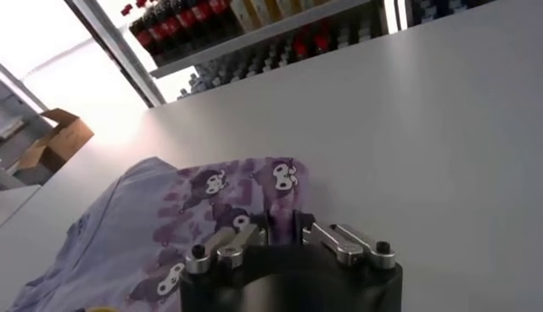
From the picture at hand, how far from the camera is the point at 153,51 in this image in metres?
1.108

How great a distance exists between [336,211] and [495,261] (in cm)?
9.8

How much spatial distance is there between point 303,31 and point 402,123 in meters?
0.939

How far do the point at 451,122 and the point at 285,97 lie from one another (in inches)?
8.04

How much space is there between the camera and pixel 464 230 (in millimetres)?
167

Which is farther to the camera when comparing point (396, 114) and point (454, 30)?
point (454, 30)

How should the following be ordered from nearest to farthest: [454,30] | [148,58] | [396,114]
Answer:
[396,114]
[454,30]
[148,58]

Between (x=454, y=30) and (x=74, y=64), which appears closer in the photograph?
(x=454, y=30)

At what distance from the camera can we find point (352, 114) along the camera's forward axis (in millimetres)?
290

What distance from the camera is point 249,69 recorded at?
1123 millimetres

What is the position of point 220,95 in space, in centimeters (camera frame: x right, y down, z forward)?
(-9.3, -10.6, 47.5)

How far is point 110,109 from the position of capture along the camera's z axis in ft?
7.828

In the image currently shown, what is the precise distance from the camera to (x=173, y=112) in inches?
19.79

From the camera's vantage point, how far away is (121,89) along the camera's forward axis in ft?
7.219

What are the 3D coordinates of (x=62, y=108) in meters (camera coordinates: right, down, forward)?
(-1.900, -0.432, 2.464)

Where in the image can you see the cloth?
[204,212]

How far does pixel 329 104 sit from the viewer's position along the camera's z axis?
0.320 m

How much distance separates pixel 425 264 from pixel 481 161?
9.0cm
